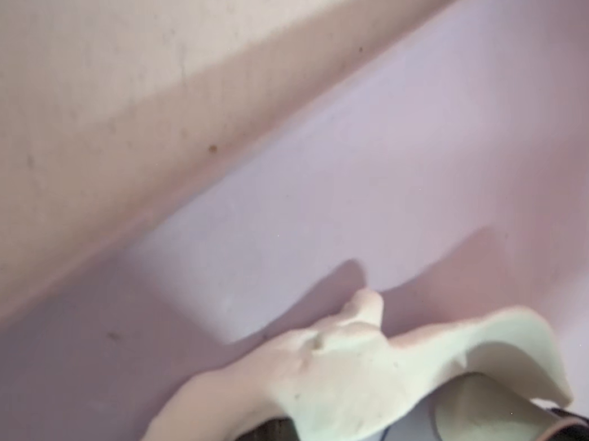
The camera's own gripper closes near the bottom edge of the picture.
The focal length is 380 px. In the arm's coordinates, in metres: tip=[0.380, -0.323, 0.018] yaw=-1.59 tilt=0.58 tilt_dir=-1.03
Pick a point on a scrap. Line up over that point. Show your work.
Scrap: at (335, 380)
Going straight down, the gripper lands at: (256, 427)
Error right in the image ≈ 0.021 m
Error up in the image ≈ 0.010 m
Image right, in the arm's axes = (cos(yaw), sin(yaw)) = (cos(-1.59), sin(-1.59)) = (-0.019, -1.000)
Image up, in the arm's axes = (-sin(yaw), cos(yaw)) = (1.000, -0.019)
Move = error right * image right + error up * image up = 0.021 * (-0.019, -1.000) + 0.010 * (1.000, -0.019) = (0.010, -0.021) m
New position = tip + move = (0.380, -0.323) + (0.010, -0.021) = (0.390, -0.344) m
Length of the move = sqrt(0.010^2 + (-0.021)^2) = 0.023 m
Lined up to begin with (within 0.02 m)? 0.023 >= 0.02, so no
